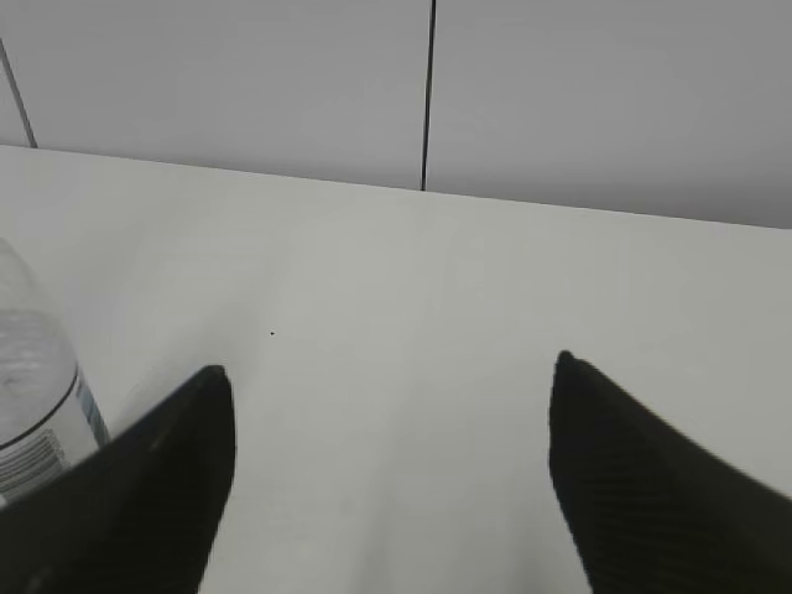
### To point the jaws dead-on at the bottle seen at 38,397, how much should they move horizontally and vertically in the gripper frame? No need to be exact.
left: 5 inches, down: 2 inches

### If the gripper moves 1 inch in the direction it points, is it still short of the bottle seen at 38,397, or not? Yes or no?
yes

